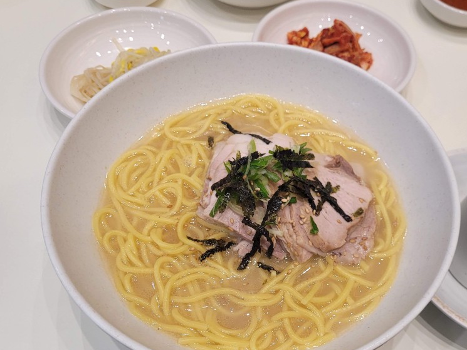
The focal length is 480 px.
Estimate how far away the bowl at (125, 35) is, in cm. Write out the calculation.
Edges: (46, 98), (192, 20)
Physical size ≈ 12.9 cm
Apparent size = √((192 - 46)² + (98 - 20)²) = 166 px
Distance from the camera = focal length × physical size / apparent size = 480 × 12.9 / 166 = 37.3 cm
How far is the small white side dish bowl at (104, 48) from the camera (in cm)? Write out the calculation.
Edges: (49, 102), (199, 23)
Physical size ≈ 13.2 cm
Apparent size = √((199 - 49)² + (102 - 23)²) = 170 px
Distance from the camera = focal length × physical size / apparent size = 480 × 13.2 / 170 = 37.3 cm
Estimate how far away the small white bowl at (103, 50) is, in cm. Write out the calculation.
Edges: (48, 100), (195, 21)
Physical size ≈ 13.0 cm
Apparent size = √((195 - 48)² + (100 - 21)²) = 167 px
Distance from the camera = focal length × physical size / apparent size = 480 × 13.0 / 167 = 37.4 cm
